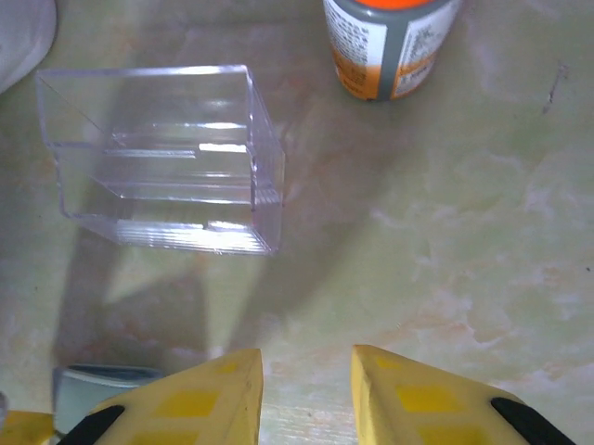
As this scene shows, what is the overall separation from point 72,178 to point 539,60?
10.99 inches

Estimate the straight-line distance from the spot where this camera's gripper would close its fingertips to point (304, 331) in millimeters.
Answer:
117

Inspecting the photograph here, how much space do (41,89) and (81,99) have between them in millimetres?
31

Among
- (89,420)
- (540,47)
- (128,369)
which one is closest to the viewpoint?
(89,420)

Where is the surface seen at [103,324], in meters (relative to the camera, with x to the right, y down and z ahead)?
(-0.126, 0.065, 0.229)

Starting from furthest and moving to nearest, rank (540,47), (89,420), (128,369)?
(128,369)
(540,47)
(89,420)

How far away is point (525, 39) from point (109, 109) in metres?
0.241

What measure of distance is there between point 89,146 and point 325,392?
0.688ft

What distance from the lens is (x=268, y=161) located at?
188 millimetres

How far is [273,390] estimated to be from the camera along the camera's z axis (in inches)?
8.28

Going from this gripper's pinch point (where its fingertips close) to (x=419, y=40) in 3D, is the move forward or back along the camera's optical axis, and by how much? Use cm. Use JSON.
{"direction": "forward", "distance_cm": 3.6}

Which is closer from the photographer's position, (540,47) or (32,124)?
(540,47)

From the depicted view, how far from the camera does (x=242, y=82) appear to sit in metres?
0.210

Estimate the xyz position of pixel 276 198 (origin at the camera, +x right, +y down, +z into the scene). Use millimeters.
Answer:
(-13, -13, 198)

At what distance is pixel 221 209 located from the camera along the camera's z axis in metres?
0.213

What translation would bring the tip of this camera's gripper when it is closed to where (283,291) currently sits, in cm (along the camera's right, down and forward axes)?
(-1.1, 0.3, 11.5)

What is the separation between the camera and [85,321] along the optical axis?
231mm

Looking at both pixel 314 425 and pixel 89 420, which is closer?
pixel 89 420

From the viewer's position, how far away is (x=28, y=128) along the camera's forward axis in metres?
0.237

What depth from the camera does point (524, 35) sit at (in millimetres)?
184

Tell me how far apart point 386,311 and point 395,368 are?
0.126m

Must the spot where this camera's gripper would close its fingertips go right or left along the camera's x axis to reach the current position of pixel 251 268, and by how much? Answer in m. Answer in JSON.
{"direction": "left", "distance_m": 0.030}

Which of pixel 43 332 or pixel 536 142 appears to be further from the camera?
pixel 43 332

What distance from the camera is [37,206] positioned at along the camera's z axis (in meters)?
0.236

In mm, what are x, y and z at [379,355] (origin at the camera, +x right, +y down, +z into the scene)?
(18, 31, 83)

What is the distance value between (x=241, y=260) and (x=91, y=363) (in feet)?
0.404

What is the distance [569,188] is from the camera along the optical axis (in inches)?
7.16
